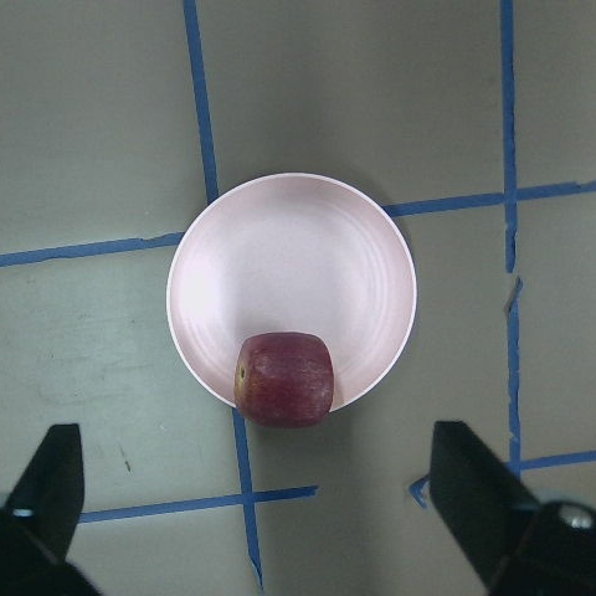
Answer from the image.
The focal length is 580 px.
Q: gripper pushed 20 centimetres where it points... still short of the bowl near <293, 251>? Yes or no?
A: yes
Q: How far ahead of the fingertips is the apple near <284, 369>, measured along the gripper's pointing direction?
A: 24.8 centimetres ahead.
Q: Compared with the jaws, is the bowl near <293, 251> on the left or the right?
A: Going by the photo, right.
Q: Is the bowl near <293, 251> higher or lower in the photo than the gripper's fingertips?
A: In the photo, the bowl near <293, 251> appears higher than the gripper's fingertips.
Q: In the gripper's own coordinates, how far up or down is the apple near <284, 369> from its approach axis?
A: It's 6.6 centimetres down in the gripper's frame.
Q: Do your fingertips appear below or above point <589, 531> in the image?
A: In the image, the fingertips are above point <589, 531>.
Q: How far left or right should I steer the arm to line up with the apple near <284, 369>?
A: Roughly 3.4 centimetres right.
